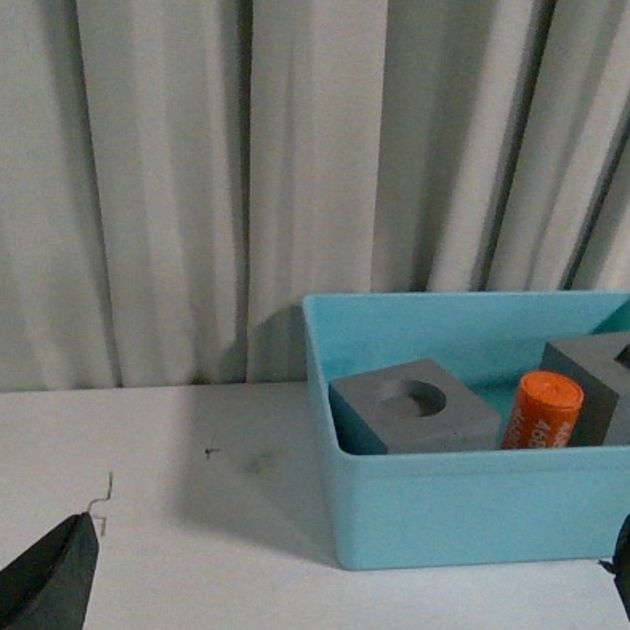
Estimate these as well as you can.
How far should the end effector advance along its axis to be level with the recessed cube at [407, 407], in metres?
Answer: Approx. 0.323 metres
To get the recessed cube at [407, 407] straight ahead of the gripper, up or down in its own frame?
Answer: Down
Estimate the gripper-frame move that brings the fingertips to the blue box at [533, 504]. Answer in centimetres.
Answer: Right: 14.8 centimetres, then down: 19.6 centimetres, then forward: 23.4 centimetres
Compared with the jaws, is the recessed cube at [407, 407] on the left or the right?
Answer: Right
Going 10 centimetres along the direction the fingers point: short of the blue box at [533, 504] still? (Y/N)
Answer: Y
